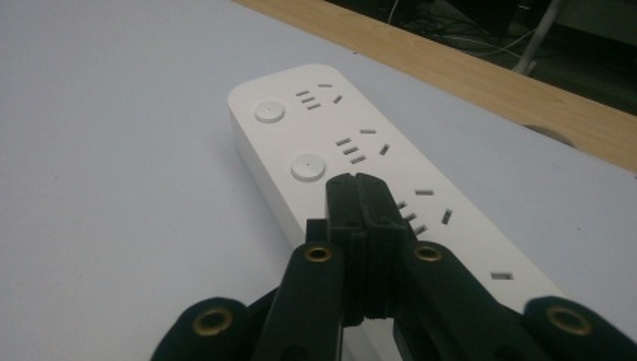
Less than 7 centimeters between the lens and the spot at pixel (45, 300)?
No.
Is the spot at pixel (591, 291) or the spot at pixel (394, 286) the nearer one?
The spot at pixel (394, 286).
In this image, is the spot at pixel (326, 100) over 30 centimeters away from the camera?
No.
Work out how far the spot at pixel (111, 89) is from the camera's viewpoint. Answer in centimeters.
22.8 centimeters.
